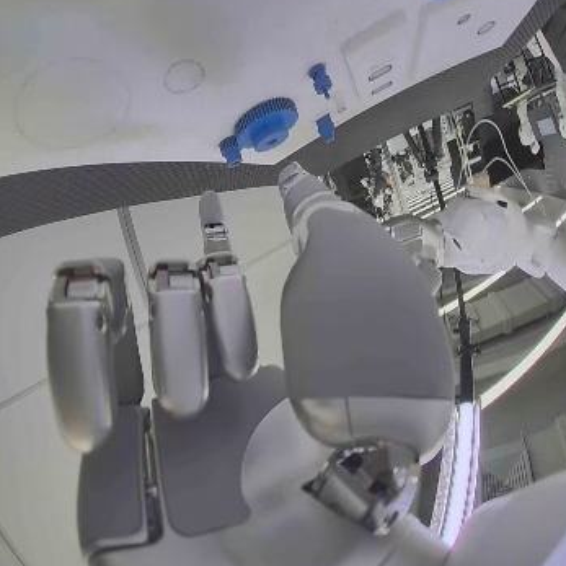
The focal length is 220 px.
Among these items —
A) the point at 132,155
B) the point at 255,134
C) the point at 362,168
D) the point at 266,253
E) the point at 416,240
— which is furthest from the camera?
the point at 362,168

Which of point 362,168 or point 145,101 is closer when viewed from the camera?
point 145,101

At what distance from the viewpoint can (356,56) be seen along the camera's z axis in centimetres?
12.1

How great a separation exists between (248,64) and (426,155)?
32.16 inches

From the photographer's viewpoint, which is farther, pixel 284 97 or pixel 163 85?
pixel 284 97

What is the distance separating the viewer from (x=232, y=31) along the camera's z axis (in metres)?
0.075

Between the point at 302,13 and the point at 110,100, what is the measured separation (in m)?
0.108

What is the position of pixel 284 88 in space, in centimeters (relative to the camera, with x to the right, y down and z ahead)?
(0.3, -12.0, 14.5)

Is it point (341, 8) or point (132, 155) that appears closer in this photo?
point (341, 8)

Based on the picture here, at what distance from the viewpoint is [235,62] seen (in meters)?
0.097

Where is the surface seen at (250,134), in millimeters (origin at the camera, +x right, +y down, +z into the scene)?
(-28, -103, 173)

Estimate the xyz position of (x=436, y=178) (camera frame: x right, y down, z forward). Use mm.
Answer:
(547, -270, 637)

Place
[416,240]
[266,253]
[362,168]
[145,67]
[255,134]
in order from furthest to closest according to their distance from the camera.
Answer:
[362,168]
[266,253]
[416,240]
[255,134]
[145,67]

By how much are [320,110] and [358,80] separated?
0.057 metres

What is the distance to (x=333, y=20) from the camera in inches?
3.45

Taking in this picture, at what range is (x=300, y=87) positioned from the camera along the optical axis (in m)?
0.150

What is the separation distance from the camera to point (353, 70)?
14.0 cm

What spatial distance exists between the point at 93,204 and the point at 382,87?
0.320m

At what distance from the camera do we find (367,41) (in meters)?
0.109

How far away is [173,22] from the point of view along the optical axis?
2.20 inches

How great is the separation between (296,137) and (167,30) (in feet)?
0.722

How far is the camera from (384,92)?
0.198 meters

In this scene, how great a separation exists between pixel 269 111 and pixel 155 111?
9.0 centimetres
